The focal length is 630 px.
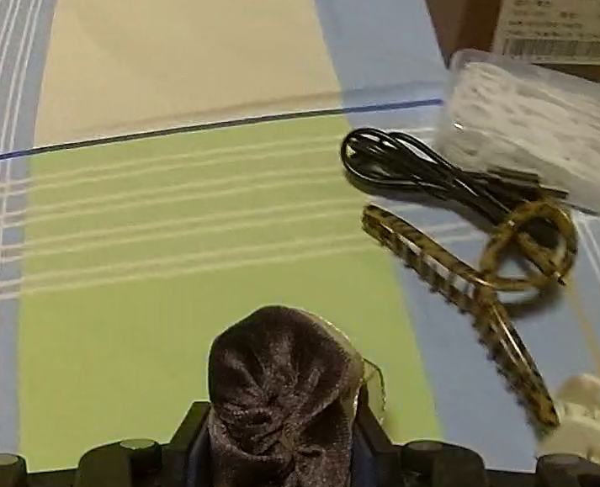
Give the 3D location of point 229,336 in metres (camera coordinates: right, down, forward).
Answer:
(-0.016, 0.020, 0.137)

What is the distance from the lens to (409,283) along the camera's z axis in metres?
0.24

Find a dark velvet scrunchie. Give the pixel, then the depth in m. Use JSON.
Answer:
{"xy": [274, 403], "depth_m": 0.131}

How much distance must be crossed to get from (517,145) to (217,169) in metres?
0.13

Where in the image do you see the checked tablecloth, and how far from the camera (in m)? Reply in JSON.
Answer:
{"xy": [144, 7], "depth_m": 0.324}

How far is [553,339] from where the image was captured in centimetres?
22.7

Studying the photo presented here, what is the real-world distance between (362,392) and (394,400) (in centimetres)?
8.1

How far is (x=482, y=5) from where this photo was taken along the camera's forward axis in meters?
0.26

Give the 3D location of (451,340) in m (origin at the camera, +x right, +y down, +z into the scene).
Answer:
(0.056, 0.036, 0.227)

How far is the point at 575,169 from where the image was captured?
24.7cm

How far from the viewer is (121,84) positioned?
0.962ft

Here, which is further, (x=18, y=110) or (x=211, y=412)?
(x=18, y=110)

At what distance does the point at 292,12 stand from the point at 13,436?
0.25 metres

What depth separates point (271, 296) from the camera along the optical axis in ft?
0.77

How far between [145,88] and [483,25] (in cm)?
16.3

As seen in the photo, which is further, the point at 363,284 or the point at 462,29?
the point at 462,29

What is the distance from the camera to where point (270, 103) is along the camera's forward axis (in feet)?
0.94

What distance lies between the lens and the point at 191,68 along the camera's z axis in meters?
0.30

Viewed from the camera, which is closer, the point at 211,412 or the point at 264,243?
the point at 211,412
